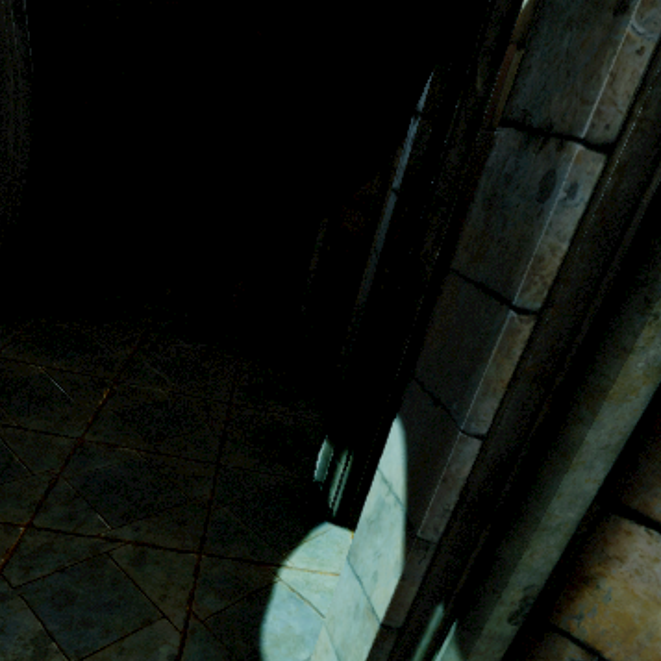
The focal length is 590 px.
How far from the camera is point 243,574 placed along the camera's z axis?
3137mm

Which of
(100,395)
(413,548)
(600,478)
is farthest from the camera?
(100,395)

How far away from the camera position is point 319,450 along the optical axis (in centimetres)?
393

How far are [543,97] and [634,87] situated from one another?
0.22m

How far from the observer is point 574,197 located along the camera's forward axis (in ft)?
4.60

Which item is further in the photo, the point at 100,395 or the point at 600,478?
the point at 100,395

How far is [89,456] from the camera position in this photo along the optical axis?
382 cm

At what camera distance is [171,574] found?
9.88 ft

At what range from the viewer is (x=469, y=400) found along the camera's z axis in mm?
1578

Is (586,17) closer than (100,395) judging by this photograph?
Yes

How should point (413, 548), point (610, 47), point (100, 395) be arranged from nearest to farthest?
point (610, 47)
point (413, 548)
point (100, 395)

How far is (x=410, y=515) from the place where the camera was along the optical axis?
5.77 ft

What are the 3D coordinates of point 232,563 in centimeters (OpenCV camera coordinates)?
(-56, 134, 320)

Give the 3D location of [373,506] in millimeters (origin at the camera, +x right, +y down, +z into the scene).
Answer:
(149, 621, 1982)

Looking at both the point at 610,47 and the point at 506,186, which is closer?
the point at 610,47

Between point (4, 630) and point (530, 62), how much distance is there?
2.91 m

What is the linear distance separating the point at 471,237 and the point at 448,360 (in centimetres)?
34

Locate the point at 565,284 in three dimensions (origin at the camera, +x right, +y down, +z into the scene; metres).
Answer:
(0.57, -0.10, 1.46)

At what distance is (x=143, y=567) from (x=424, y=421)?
2.06 metres

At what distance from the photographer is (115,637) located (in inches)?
101

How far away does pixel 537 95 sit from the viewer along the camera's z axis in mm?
1522

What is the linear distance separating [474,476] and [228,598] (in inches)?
75.4

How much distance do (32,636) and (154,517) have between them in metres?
1.02
